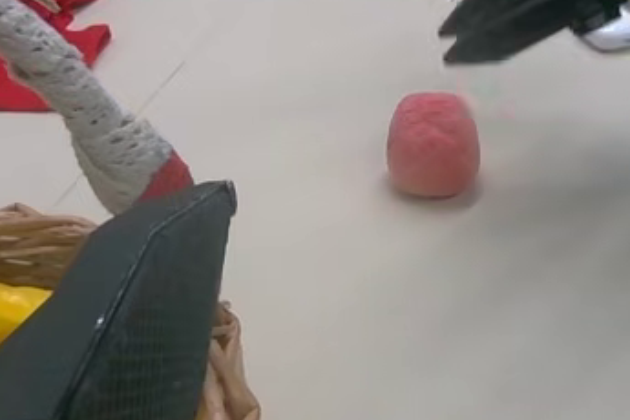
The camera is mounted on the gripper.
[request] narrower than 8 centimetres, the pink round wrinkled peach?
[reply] Yep
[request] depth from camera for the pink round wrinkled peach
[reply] Approx. 41.7 centimetres
